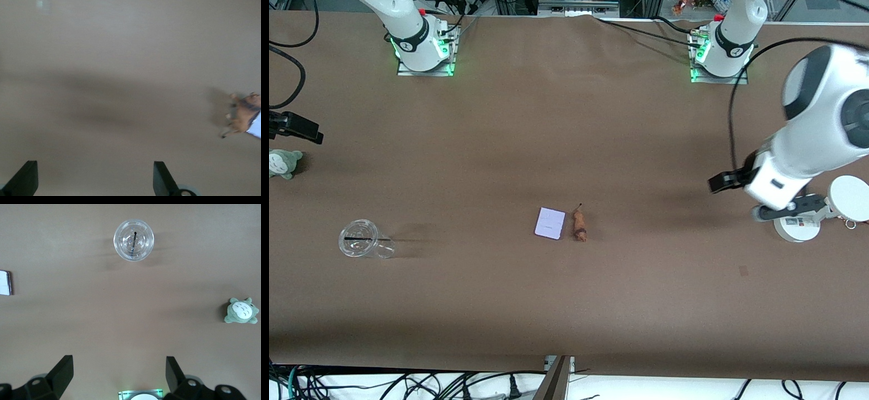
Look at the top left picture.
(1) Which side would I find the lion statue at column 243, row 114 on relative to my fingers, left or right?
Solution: right
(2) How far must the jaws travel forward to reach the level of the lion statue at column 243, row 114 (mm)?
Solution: 253 millimeters
